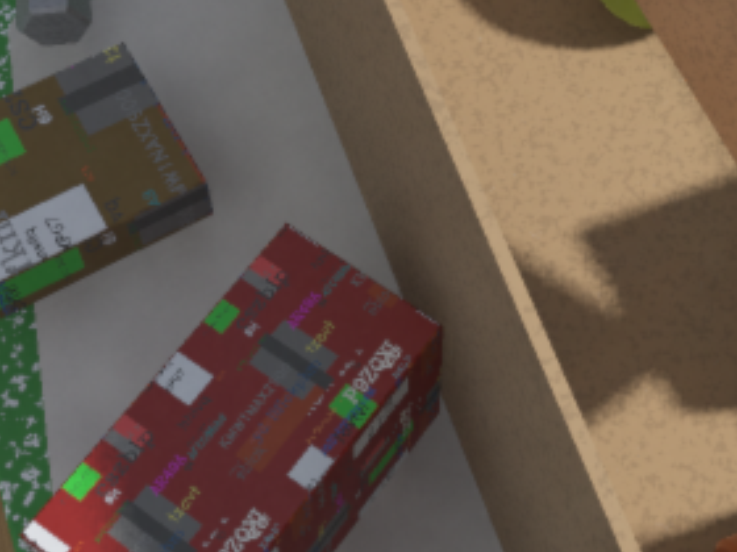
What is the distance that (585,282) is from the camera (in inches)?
23.73

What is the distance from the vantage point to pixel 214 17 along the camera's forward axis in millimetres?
658

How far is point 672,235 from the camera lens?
0.61 m

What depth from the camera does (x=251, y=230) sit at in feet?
2.03

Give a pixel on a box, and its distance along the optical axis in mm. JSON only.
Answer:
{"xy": [243, 463], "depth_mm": 497}
